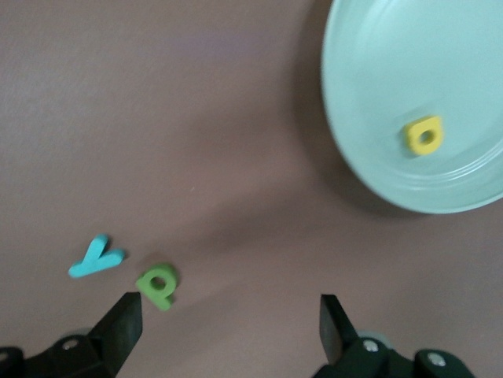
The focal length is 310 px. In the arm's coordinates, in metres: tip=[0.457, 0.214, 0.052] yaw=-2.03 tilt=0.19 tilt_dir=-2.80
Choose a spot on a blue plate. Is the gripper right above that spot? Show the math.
Blue plate: pixel (402, 62)
Going straight down, the gripper lands at: (226, 251)
Offset right in the image ≈ 0.121 m
Offset up in the image ≈ 0.130 m
Image right, in the arm's axes = (cos(yaw), sin(yaw)) = (cos(-2.03), sin(-2.03)) = (-0.443, -0.896)
Image up, in the arm's axes = (-sin(yaw), cos(yaw)) = (0.896, -0.443)
Move = offset right * image right + offset up * image up = 0.121 * (-0.443, -0.896) + 0.130 * (0.896, -0.443) = (0.063, -0.166) m
Target = tip + move = (0.457, 0.214) + (0.063, -0.166) = (0.520, 0.048) m
Length of the move = sqrt(0.063^2 + (-0.166)^2) = 0.178 m
Lined up (within 0.02 m)? 0.178 >= 0.02, so no
